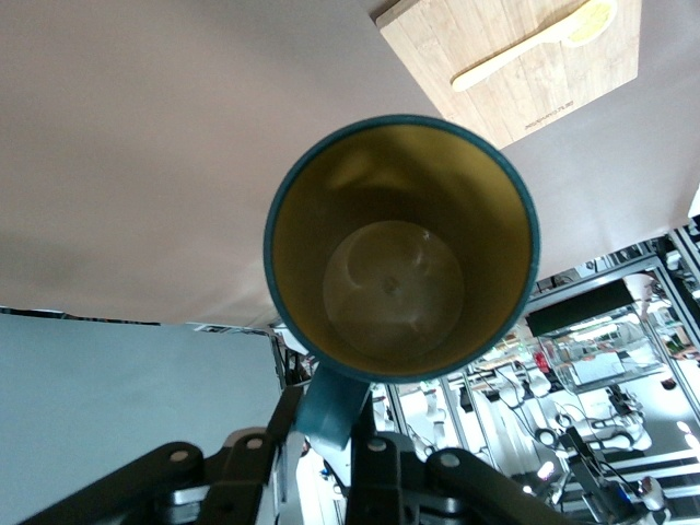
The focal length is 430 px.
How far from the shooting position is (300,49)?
16.82 inches

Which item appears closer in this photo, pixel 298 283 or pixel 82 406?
pixel 298 283

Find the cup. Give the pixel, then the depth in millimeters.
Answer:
(399,246), 204 millimeters

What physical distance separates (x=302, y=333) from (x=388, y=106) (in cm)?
47.0

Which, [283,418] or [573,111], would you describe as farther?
[573,111]

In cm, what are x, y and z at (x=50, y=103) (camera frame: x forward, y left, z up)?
(41.0, 29.5, 16.0)

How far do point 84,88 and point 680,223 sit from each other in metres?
1.65

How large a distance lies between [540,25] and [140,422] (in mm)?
1646

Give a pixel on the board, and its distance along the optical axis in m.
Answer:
(514,66), 0.502 m

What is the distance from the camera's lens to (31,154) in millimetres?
460

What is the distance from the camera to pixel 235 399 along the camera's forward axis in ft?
6.14

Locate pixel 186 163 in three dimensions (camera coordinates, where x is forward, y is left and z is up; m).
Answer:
(0.536, 0.212, 0.132)

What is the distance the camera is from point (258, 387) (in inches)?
78.89

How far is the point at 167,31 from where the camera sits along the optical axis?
37.4 cm

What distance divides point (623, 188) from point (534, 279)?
105.3 cm

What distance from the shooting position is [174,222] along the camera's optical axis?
2.120ft

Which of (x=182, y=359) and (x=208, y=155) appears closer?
(x=208, y=155)

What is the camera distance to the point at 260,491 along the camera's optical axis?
0.09 meters

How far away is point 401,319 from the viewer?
0.20 meters
